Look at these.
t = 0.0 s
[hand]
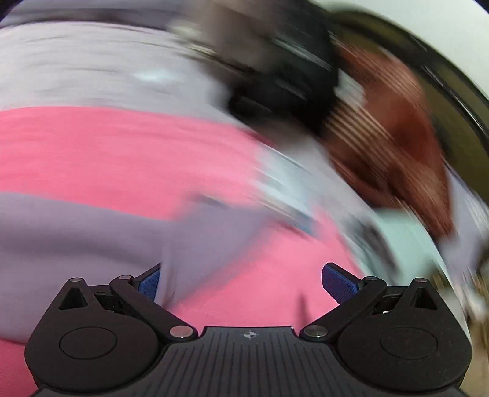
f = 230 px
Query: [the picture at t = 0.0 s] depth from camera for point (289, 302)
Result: ~16.4 cm
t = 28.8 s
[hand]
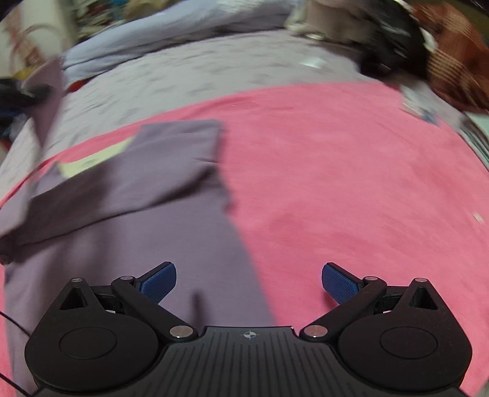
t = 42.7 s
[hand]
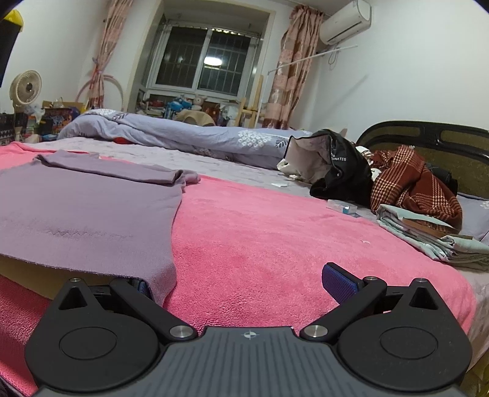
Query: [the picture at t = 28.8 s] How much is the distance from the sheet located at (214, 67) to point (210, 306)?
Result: ~53.8 cm
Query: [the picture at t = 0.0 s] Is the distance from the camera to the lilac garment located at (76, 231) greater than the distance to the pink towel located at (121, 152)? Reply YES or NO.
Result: NO
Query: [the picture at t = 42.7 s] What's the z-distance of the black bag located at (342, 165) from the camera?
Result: ~66.2 cm
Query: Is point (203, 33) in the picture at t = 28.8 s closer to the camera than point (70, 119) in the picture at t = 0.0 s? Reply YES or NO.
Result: NO
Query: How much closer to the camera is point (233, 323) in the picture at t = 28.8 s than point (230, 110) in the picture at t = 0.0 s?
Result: 16.6 cm
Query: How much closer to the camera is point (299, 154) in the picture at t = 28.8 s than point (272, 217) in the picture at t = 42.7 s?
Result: 8.2 cm
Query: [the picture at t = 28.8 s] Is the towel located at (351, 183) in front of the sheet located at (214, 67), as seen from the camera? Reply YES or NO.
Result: YES
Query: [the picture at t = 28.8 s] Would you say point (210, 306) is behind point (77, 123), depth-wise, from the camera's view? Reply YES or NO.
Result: NO
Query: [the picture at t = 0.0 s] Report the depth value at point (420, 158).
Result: ~37.3 cm
